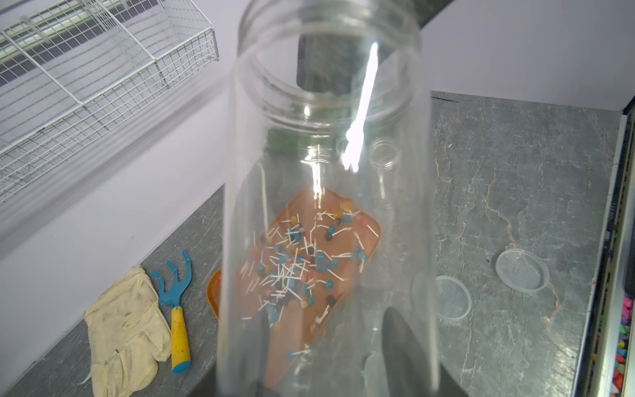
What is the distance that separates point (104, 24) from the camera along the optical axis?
1.233 feet

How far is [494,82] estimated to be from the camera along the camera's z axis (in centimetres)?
51.4

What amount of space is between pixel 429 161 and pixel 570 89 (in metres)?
0.309

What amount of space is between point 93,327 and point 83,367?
0.208ft

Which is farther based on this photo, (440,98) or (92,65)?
(440,98)

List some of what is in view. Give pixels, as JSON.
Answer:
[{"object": "clear plastic jar", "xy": [326, 172]}]

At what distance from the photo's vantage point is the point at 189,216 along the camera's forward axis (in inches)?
22.58

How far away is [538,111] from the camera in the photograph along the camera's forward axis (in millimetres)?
469

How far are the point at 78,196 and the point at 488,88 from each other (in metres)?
0.917

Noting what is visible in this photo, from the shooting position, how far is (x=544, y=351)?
0.258 metres

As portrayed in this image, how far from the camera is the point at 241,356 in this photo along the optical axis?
0.221 feet

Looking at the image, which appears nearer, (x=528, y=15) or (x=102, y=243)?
(x=528, y=15)

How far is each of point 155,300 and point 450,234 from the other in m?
0.559

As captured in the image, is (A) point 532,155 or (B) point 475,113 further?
(B) point 475,113

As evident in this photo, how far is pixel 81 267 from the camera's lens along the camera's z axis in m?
0.479

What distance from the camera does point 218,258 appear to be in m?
0.466

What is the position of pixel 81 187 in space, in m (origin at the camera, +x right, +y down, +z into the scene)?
(-0.474, -0.015, 0.441)

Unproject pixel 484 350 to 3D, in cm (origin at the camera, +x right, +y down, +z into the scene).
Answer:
(20.0, 17.7, 27.1)
